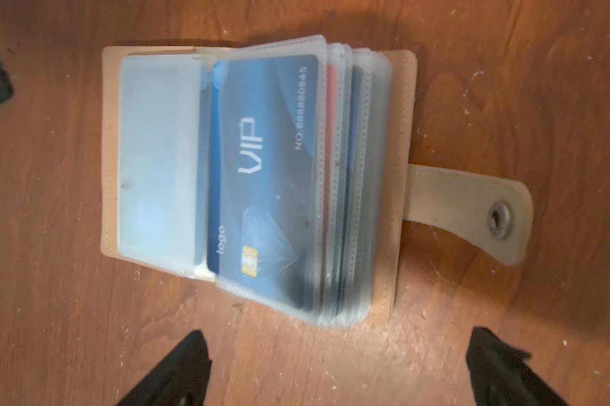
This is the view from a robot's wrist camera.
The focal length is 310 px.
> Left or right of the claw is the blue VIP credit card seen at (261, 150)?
left
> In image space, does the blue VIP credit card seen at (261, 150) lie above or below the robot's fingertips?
above
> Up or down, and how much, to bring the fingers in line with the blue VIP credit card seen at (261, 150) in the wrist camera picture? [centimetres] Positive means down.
-4.2
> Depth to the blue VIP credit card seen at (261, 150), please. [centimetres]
11.7
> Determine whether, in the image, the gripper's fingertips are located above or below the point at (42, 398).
above
